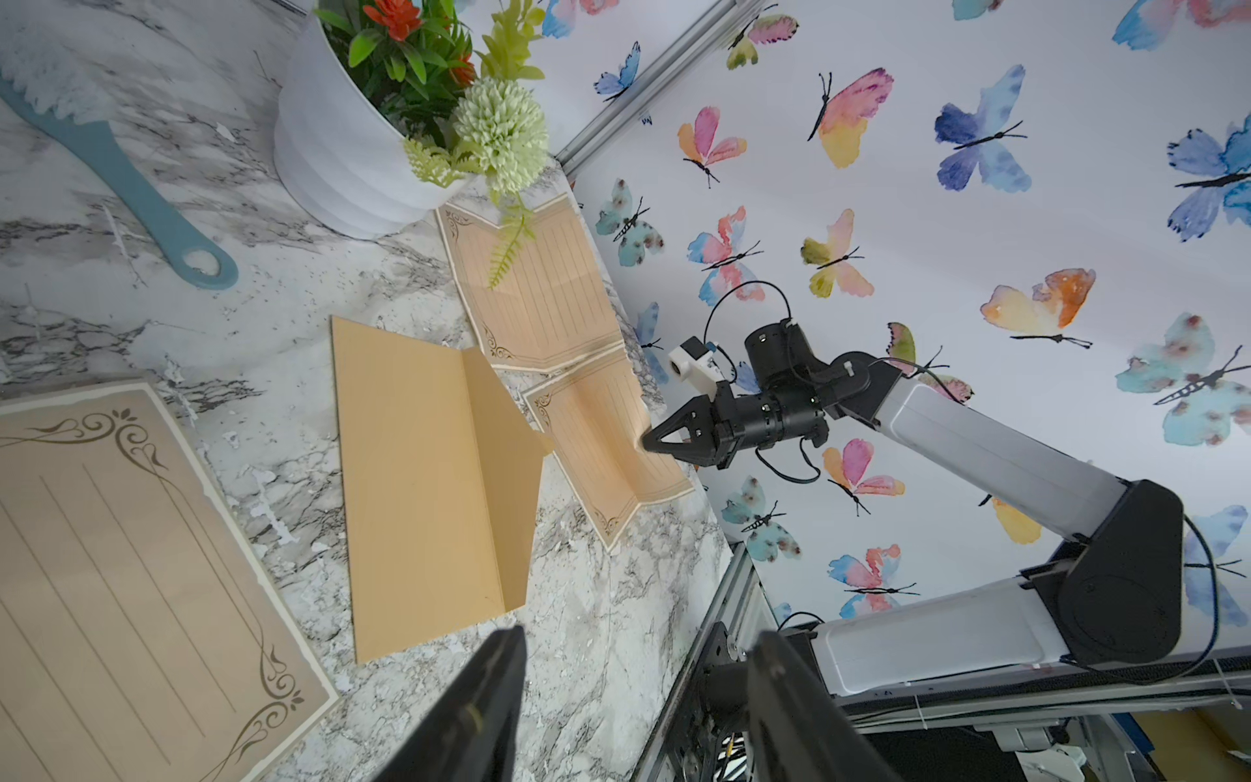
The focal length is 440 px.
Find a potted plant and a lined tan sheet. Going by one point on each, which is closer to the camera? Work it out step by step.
Potted plant: at (393, 118), depth ≈ 30.0 cm
Lined tan sheet: at (588, 408), depth ≈ 51.8 cm
Comparison: 30.0 < 51.8
Answer: potted plant
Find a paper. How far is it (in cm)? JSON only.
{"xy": [163, 677], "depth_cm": 19.4}
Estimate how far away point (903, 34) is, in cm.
59.9
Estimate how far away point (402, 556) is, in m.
0.300
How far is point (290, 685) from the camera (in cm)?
22.9
